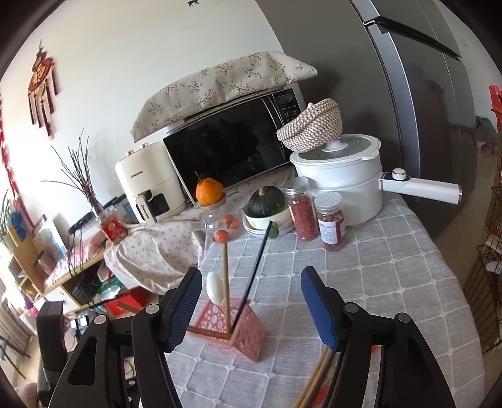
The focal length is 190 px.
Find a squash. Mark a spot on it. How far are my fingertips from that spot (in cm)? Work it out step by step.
Where the fingertips would meet: pixel (253, 274), depth ≈ 12.9 cm
Squash: pixel (210, 189), depth ≈ 50.4 cm
Forward = object depth - fingertip depth = 50.4 - 12.9 = 37.5 cm
Right of the fingertips ≈ -11.4 cm
Down from the fingertips ≈ -12.1 cm
Straight-line distance = √(forward² + right² + down²) = √(37.5² + (-11.4)² + (-12.1)²) = 41.0 cm
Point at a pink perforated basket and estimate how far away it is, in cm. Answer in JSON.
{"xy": [246, 340], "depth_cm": 24.0}
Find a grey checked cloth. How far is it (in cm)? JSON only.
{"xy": [391, 269], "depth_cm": 28.8}
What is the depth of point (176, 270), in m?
0.695
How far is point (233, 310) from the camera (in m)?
0.285
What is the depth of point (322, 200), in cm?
36.2
